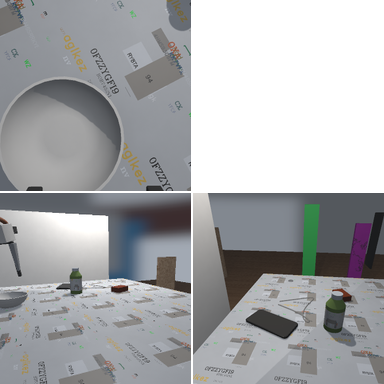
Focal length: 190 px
How far is the bowl @ <60, 137> from where the picture was taken in centimetres? Just the number.

22.7

What's the z-distance of point <33, 13> from the camera in centimetres? Just the number.

25.3

Depth of point <104, 63> from the viewer in centimetres? Just the number.

24.9

Please report the distance between the lens and point <169, 162>. In centimetres, please. Just the number.

23.5

What's the camera depth reading for point <101, 152> in centimetres? Just the number.

21.9

Would you say point <91, 96> lies more than 40 cm from where the camera is? Answer yes or no.

No

